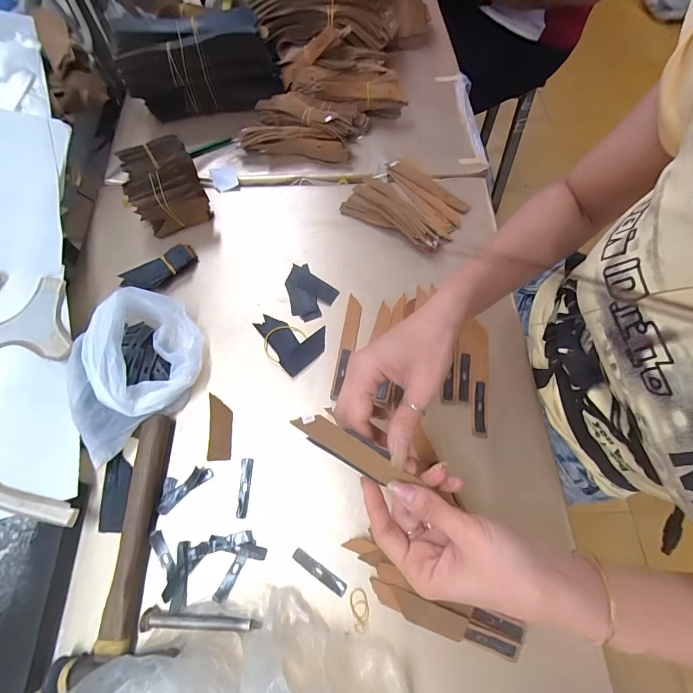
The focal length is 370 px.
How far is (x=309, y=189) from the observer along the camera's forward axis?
1.627 feet

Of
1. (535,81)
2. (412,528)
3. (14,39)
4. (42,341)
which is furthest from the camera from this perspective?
(535,81)

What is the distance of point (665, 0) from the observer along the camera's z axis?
1.728m

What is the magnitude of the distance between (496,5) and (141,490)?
1.043 metres

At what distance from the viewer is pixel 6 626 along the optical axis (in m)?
0.286

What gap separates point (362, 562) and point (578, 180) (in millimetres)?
392

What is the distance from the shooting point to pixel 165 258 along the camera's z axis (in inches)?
16.60

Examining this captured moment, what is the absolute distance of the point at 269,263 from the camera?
0.452m

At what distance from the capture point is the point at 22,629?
0.938ft

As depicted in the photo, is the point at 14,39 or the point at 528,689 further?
the point at 14,39

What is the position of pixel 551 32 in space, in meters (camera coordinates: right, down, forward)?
(0.432, -0.662, 0.771)

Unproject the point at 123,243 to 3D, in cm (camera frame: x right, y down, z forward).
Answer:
(-30.1, -13.9, 49.2)

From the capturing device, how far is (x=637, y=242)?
0.221 metres

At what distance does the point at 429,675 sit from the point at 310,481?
6.95 inches

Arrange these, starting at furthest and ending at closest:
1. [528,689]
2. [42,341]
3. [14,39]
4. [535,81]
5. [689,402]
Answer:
[535,81], [14,39], [42,341], [528,689], [689,402]

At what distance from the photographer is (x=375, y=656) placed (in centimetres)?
29.1

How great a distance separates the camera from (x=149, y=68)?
463 mm

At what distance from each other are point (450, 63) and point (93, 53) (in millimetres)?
561

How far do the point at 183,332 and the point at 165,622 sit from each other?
26.1cm

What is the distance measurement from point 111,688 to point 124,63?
0.634 metres

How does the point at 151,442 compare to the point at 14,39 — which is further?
the point at 14,39

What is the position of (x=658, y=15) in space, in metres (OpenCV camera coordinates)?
(1.505, -1.598, 1.763)

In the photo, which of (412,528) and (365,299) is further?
(365,299)
